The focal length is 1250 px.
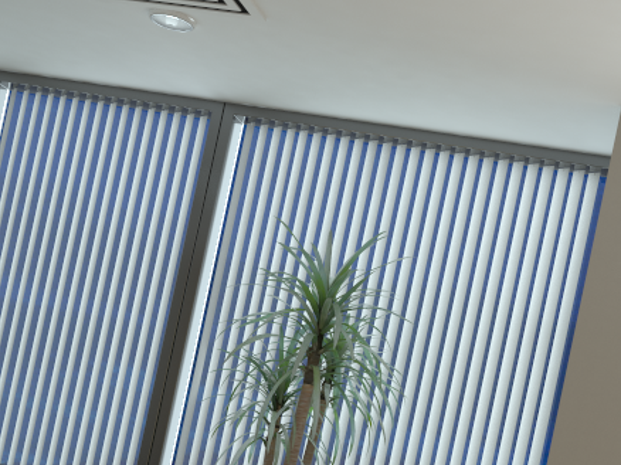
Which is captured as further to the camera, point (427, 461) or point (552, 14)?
point (427, 461)

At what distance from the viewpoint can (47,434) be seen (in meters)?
7.27

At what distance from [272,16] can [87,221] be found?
227cm

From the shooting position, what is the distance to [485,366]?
6685 millimetres

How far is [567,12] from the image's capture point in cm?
490

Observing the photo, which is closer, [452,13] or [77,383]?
[452,13]

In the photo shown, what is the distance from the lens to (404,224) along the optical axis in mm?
6907

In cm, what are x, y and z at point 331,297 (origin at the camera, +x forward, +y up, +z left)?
(596, -31, -10)

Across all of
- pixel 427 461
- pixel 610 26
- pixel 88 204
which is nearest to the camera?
pixel 610 26

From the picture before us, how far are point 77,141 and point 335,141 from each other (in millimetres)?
1563

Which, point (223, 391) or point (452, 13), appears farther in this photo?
point (223, 391)

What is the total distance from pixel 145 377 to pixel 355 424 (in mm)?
1271

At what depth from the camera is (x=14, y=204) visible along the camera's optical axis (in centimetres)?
759

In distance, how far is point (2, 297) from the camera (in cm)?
754

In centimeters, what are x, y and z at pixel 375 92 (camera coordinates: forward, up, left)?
(645, 68, -33)

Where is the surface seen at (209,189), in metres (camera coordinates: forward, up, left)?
(7.16, 0.23, 0.57)

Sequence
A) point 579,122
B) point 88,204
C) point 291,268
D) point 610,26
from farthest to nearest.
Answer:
point 88,204 → point 291,268 → point 579,122 → point 610,26

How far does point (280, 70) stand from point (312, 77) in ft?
0.54

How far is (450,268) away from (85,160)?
89.8 inches

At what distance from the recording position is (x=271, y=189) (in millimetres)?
7235

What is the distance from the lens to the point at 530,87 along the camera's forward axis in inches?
229

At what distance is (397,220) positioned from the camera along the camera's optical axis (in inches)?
274

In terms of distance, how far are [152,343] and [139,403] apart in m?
0.35
